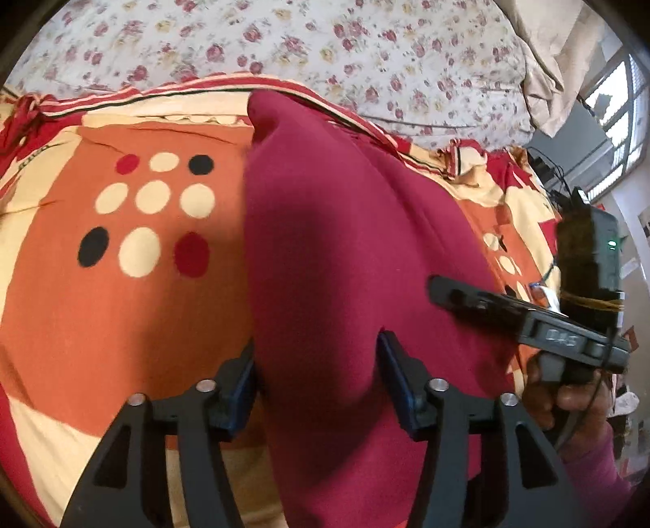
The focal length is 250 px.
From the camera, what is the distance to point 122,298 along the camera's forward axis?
11.0 centimetres

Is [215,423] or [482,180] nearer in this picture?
[215,423]

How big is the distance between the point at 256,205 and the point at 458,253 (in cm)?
14.3

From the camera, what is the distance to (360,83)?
0.319 m

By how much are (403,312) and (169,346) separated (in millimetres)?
132

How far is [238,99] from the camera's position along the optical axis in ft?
0.870

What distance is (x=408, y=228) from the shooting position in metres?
0.159

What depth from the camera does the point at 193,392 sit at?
0.068m

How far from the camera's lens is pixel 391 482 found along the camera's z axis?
9.1cm

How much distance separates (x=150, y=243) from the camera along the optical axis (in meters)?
0.134

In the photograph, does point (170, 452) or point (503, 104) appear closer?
point (170, 452)

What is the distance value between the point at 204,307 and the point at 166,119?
0.270 m

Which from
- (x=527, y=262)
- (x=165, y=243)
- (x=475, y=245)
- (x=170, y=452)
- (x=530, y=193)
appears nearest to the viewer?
(x=170, y=452)

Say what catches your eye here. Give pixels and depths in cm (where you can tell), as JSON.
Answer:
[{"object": "dark red garment", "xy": [345, 252], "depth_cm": 10.3}, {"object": "flowered quilt", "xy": [325, 49]}]

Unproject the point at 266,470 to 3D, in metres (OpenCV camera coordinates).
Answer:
(-0.034, 0.113, 0.106)

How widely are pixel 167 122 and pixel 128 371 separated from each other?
0.287m

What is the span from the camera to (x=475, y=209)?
410 mm

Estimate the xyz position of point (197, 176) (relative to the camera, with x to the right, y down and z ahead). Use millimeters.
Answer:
(-109, -82, 182)
